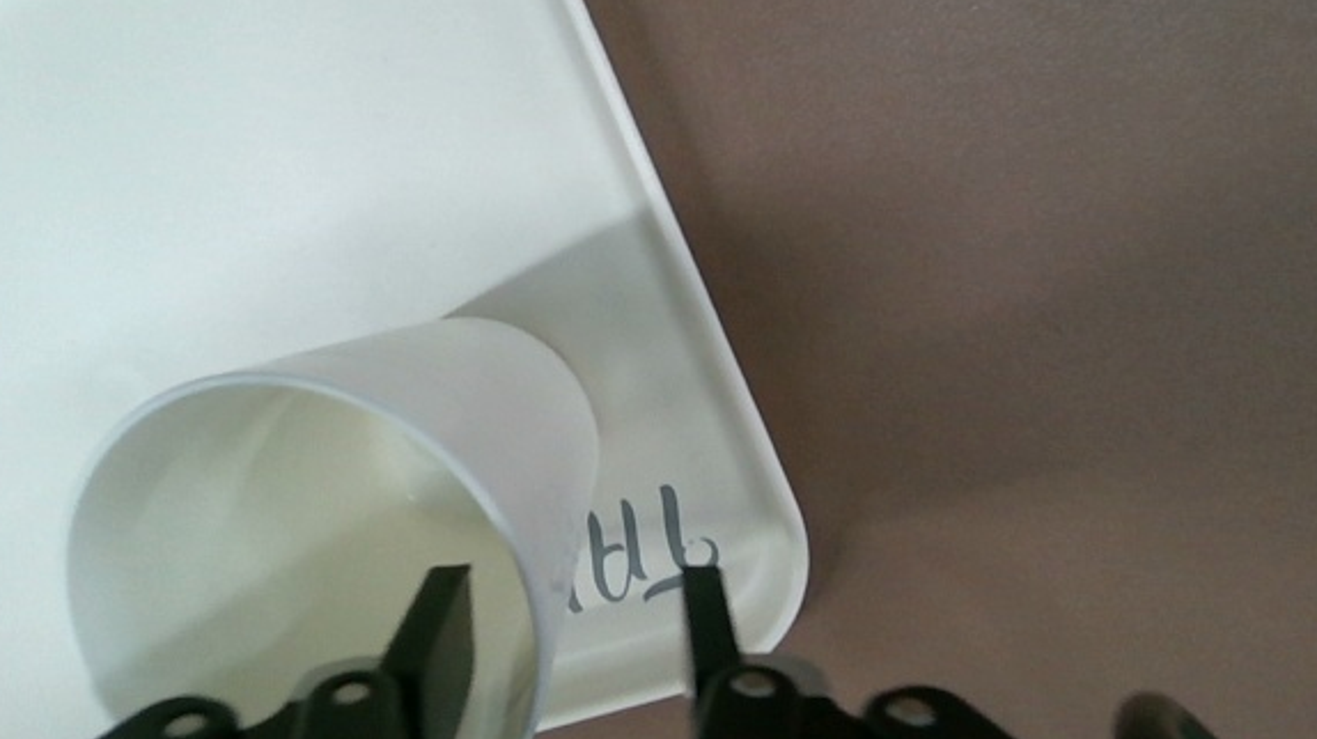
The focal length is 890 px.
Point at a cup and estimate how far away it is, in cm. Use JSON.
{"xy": [267, 512], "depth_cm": 16.7}
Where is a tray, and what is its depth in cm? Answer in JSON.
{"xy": [251, 90], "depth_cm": 20.2}
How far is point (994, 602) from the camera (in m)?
0.193
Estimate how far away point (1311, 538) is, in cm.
17.8
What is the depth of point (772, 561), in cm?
19.4
